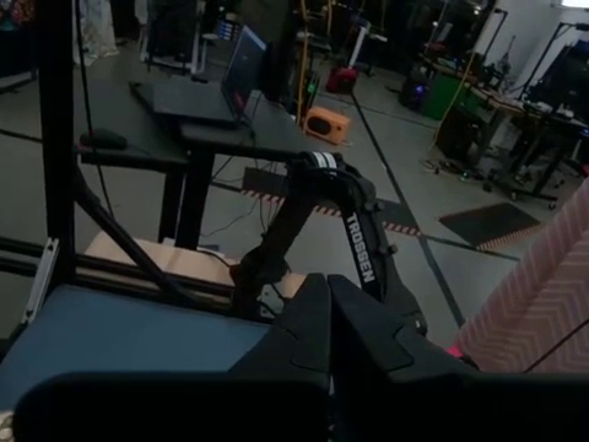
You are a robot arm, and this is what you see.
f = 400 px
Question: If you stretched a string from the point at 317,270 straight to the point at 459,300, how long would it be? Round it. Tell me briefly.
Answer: 0.9 metres or so.

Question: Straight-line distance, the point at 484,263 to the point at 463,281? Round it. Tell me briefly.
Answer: About 0.4 metres, straight-line.

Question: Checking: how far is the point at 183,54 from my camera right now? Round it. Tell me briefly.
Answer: About 3.4 metres.

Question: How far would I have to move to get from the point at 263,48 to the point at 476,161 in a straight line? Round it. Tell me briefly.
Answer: Straight line: 4.0 metres.

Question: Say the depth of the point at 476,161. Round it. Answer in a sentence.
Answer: I'd say 4.5 metres.

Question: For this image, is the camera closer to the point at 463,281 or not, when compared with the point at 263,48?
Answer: Nope.

